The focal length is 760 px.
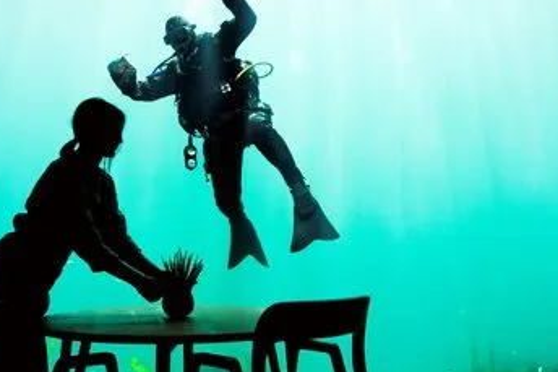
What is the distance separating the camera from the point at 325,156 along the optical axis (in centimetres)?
4055

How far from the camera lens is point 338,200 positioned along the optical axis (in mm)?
39137

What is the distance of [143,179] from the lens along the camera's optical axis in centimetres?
3840

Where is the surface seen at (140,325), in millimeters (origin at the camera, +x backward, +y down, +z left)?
(-2284, 428, 425)

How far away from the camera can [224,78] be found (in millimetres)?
4536

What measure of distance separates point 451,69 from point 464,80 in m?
2.05

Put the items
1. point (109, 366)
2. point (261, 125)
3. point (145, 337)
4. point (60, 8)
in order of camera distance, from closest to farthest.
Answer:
1. point (145, 337)
2. point (109, 366)
3. point (261, 125)
4. point (60, 8)

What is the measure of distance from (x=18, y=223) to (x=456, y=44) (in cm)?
3126

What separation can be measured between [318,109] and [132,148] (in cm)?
828

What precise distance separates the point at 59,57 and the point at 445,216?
81.9 ft

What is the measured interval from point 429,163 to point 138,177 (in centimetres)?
1434

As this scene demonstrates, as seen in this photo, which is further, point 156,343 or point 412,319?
point 412,319

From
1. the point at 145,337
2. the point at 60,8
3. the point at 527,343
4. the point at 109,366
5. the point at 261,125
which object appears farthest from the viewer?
the point at 527,343

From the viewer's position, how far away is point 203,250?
31.0 m

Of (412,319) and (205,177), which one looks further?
(412,319)

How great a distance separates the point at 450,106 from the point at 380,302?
43.1 feet

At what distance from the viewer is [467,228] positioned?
52050mm

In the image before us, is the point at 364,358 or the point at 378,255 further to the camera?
the point at 378,255

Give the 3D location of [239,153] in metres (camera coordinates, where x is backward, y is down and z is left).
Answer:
(-4.60, -0.20, 0.24)

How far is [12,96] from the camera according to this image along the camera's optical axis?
1704 inches

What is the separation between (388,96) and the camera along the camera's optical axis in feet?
110

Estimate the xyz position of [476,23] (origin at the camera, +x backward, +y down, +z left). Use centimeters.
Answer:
(-3232, -665, -804)

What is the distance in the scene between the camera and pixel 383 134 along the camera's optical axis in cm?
3779
